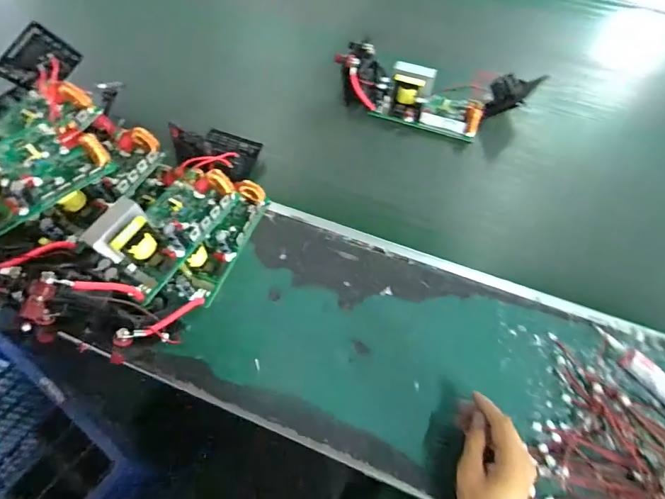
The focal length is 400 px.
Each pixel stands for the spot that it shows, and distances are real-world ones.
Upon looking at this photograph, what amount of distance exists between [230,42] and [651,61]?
1.409m

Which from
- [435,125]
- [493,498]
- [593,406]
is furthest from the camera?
[435,125]

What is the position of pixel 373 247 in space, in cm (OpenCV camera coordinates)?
(6.0, -0.4, 58.5)

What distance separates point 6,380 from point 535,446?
3.895 ft

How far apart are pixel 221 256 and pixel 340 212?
48.1cm

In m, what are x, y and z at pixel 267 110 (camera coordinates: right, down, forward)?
(-0.256, -0.549, 1.603)

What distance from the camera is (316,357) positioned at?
0.507 metres

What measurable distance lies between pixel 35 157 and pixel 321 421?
0.466m

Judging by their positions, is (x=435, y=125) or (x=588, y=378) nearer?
(x=588, y=378)

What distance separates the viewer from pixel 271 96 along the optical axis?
1595 mm

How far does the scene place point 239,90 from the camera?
157.9cm

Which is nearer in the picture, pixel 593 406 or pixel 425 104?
pixel 593 406

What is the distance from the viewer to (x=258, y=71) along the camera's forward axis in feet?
5.097

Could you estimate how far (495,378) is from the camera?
48.1cm

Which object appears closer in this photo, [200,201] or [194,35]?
[200,201]

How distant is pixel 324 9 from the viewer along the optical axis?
4.674 ft

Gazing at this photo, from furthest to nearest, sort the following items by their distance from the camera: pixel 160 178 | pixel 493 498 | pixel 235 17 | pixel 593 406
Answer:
1. pixel 235 17
2. pixel 160 178
3. pixel 593 406
4. pixel 493 498

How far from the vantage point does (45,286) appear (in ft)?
1.265

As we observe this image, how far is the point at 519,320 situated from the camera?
1.705ft

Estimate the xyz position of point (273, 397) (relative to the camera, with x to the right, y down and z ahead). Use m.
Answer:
(-0.071, 0.178, 0.491)

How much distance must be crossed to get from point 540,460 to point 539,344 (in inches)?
5.28

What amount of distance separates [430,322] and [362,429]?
0.527ft

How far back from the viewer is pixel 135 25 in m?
1.400
